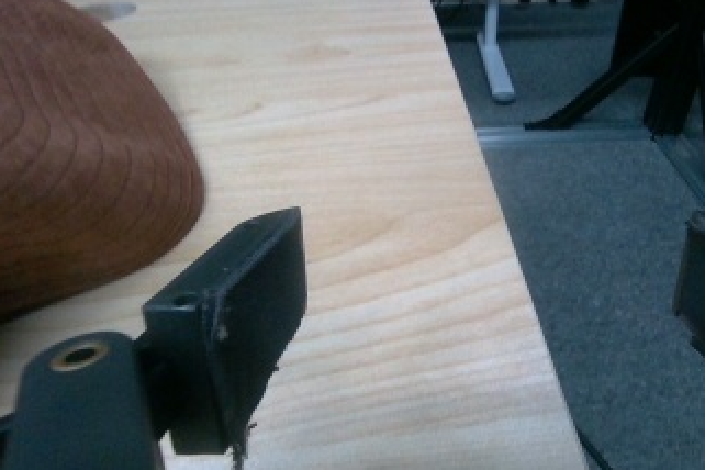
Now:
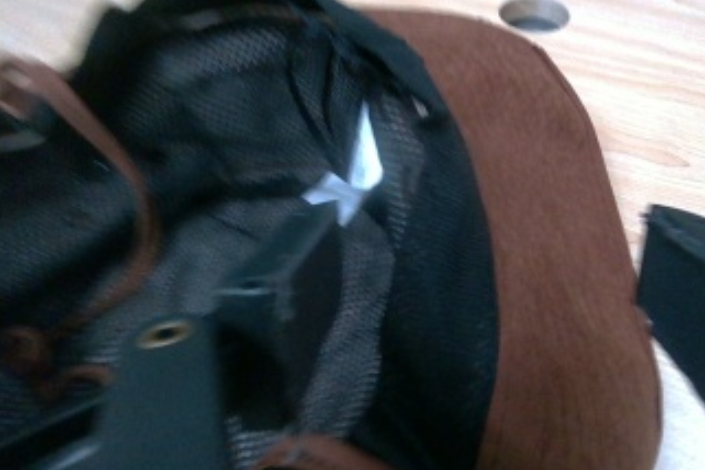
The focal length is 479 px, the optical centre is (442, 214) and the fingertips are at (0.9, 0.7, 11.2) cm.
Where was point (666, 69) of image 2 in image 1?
[224, 17]
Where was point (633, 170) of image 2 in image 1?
[191, 76]
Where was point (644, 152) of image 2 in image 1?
[201, 64]
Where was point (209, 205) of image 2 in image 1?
out of view
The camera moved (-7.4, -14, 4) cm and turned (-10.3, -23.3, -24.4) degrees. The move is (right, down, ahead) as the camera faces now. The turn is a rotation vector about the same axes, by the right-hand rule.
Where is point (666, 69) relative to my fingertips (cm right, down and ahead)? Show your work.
In image 1: (224, 17)
Lens distortion: small
Without the rotation = (224, 17) rotated by (10.3, 23.3, 24.4) degrees = (537, -112)
Parallax in y = -112 - 69 = -181 px
Pixels from centre = -112 - 214 = -326 px
Depth = (focal length * move down - pixels from centre * move ahead) / parallax = (479 * (-14) - (-326) * 4) / (-181) = (-6706 - (-1304)) / (-181) = -5402 / (-181) = 29.8 cm
Right of the camera ≈ 14.1 cm
Down from the camera ≈ -9.2 cm
Offset = (right, down, depth) - fingertips = (14.1, -9.2, 29.8) - (0.9, 0.7, 11.2) = (13.2, -9.9, 18.6) cm
Between the fingers? no
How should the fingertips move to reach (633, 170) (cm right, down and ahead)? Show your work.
In image 1: (191, 76)
Lens distortion: small
Without the rotation = (191, 76) rotated by (10.3, 23.3, 24.4) degrees = (483, -56)
Parallax in y = -56 - 170 = -226 px
Pixels from centre = -56 - 214 = -270 px
Depth = (focal length * move down - pixels from centre * move ahead) / parallax = (479 * (-14) - (-270) * 4) / (-226) = (-6706 - (-1080)) / (-226) = -5626 / (-226) = 24.9 cm
Right of the camera = (x - centre x) * depth / focal length = (633 - 442) * 24.9 / 479 = 9.9 cm
Down from the camera = (y - centre y) * depth / focal length = (170 - 214) * 24.9 / 479 = -2.3 cm
Offset = (right, down, depth) - fingertips = (9.9, -2.3, 24.9) - (0.9, 0.7, 11.2) = (9.0, -3.0, 13.7) cm
Between the fingers? no
